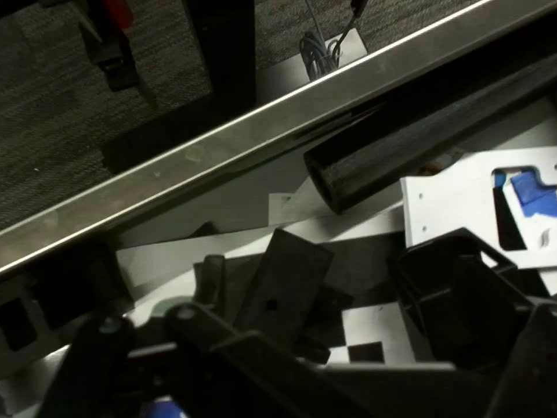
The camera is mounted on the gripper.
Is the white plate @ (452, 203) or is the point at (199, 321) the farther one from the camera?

The white plate @ (452, 203) is more distant.

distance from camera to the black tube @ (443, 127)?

The camera is 22.9 centimeters from the black tube @ (443, 127).

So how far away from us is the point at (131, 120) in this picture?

95.9 centimeters from the camera.

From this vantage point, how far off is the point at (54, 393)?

It's roughly 8.4 centimeters from the lens.

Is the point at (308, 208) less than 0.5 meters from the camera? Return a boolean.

True

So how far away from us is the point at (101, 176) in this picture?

95.0 centimeters or so.

